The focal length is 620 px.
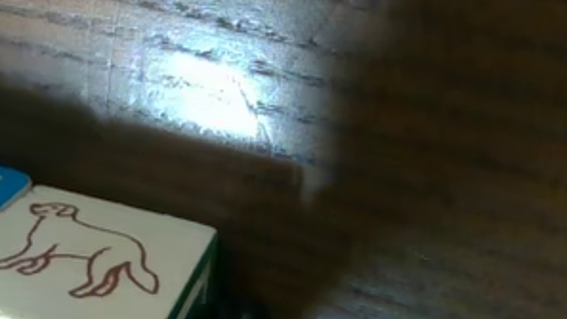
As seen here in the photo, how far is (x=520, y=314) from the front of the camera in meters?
0.09

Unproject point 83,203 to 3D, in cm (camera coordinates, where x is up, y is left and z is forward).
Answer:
(-0.7, 3.1, 9.3)

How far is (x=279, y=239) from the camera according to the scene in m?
0.09

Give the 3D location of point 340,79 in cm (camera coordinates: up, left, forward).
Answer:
(1.0, -0.7, 7.8)

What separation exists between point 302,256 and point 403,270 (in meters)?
0.01

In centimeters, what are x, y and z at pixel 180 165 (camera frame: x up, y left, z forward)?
(-0.1, 1.5, 8.9)

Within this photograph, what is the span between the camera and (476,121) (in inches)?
3.02

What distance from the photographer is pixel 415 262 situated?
3.41 inches

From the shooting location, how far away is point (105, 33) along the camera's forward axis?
0.08m

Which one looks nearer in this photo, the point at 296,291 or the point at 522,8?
the point at 522,8

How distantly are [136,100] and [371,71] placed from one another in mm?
33

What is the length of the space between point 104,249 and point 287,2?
4.2 centimetres

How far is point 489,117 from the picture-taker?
0.08 m

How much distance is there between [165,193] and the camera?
9.1 centimetres

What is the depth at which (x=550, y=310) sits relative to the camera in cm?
8.5

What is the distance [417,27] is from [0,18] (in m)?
0.06

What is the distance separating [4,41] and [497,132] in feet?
0.23

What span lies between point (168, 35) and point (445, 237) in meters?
0.04

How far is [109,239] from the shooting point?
0.284ft
